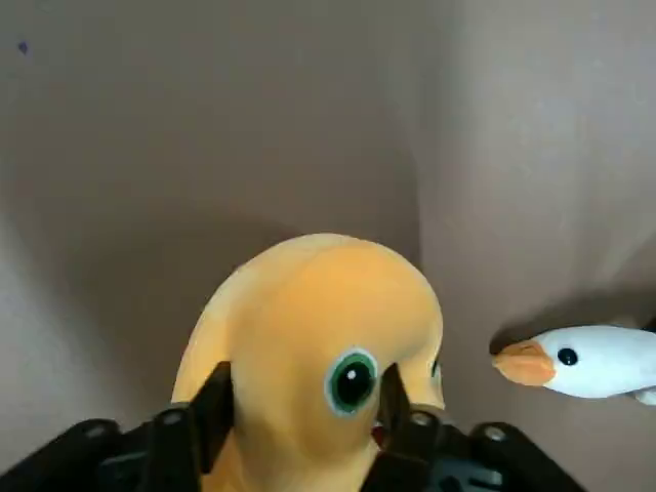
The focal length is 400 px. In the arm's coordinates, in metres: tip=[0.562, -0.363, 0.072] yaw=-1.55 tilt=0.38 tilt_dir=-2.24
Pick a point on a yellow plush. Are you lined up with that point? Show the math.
Yellow plush: pixel (311, 320)
Going straight down, the gripper lands at: (308, 380)
Error right in the picture ≈ -0.002 m
Error up in the picture ≈ 0.037 m
Picture right, in the arm's axes = (cos(yaw), sin(yaw)) = (cos(-1.55), sin(-1.55)) = (0.021, -1.000)
Picture up, in the arm's axes = (-sin(yaw), cos(yaw)) = (1.000, 0.021)
Move = error right × picture right + error up × picture up = -0.002 × (0.021, -1.000) + 0.037 × (1.000, 0.021) = (0.037, 0.003) m
Goal = tip + move = (0.562, -0.363) + (0.037, 0.003) = (0.599, -0.360) m
Distance to move = √(0.037² + 0.003²) = 0.037 m
Lined up (within 0.02 m)? 0.037 ≥ 0.02, so no
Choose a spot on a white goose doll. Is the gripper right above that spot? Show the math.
White goose doll: pixel (598, 361)
Going straight down, the gripper lands at: (308, 380)
Error right in the picture ≈ 0.196 m
Error up in the picture ≈ -0.055 m (measured parallel to the ground, though from here the point appears above the landing spot)
Picture right, in the arm's axes = (cos(yaw), sin(yaw)) = (cos(-1.55), sin(-1.55)) = (0.021, -1.000)
Picture up, in the arm's axes = (-sin(yaw), cos(yaw)) = (1.000, 0.021)
Move = error right × picture right + error up × picture up = 0.196 × (0.021, -1.000) + (-0.055) × (1.000, 0.021) = (-0.051, -0.197) m
Goal = tip + move = (0.562, -0.363) + (-0.051, -0.197) = (0.511, -0.560) m
Distance to move = √((-0.051)² + (-0.197)²) = 0.203 m
Lined up (within 0.02 m)? 0.203 ≥ 0.02, so no
